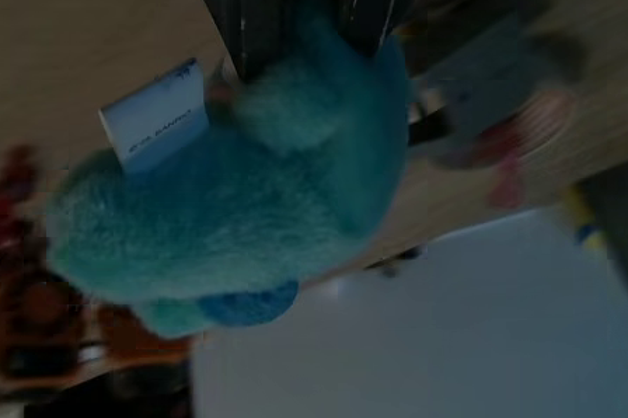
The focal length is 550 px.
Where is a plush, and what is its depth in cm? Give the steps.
Location: (202, 241)
Endpoints: (100, 298), (405, 75)
Apparent size = sqrt((405 - 100)**2 + (298 - 75)**2) = 378 px
Actual size ~ 6.8 cm
Distance from the camera = focal length * actual size / apparent size = 550 * 6.8 / 378 = 9.9 cm
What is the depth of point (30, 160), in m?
0.303
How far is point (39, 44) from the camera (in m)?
0.234
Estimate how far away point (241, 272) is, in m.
0.095
